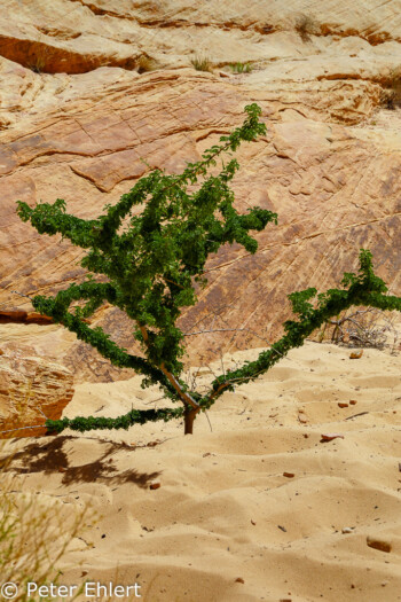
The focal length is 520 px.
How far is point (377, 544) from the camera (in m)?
2.291
